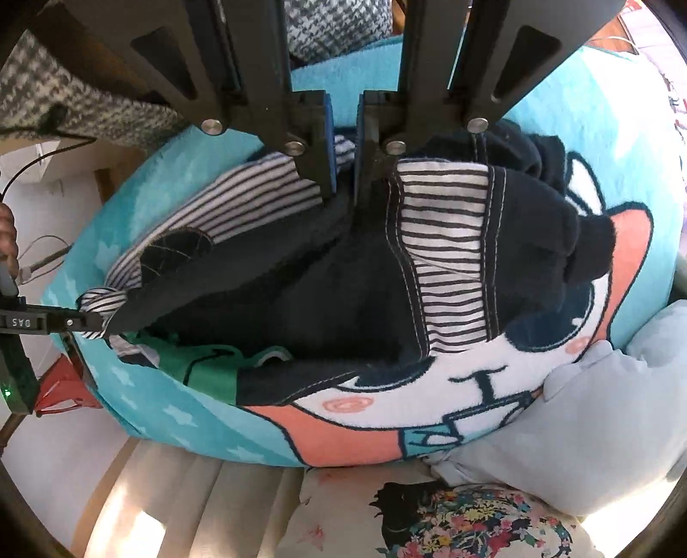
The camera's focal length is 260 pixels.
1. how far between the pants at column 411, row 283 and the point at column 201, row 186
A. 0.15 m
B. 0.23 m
A
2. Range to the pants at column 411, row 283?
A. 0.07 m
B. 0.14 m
B
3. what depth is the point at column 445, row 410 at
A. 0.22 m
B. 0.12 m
A
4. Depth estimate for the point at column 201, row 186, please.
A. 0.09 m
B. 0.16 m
B
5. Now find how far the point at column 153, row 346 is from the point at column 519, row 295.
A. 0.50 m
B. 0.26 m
B
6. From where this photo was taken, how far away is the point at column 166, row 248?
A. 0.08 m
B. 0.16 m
B
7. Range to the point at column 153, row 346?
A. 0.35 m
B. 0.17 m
B
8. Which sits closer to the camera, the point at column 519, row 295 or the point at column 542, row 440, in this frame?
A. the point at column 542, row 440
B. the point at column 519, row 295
B
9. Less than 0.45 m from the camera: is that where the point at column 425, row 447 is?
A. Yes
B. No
A
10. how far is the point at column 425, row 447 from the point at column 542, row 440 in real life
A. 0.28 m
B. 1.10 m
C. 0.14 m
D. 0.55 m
C
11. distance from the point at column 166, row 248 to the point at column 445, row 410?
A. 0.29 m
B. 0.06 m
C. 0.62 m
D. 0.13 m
A
